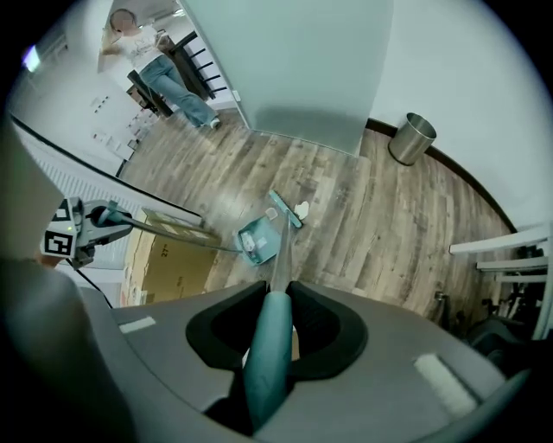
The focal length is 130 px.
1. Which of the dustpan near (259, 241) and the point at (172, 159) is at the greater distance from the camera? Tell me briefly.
The point at (172, 159), by depth.
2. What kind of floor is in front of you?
Wood-look plank flooring
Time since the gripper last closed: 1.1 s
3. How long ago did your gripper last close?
1.1 s
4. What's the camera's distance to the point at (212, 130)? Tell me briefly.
Looks like 45.3 inches.
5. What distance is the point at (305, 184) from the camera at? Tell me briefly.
About 30.8 inches from the camera.
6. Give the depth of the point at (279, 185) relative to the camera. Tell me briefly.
32.2 inches.
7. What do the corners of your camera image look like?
Dark and rounded off
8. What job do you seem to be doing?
Sweeping debris into a dustpan
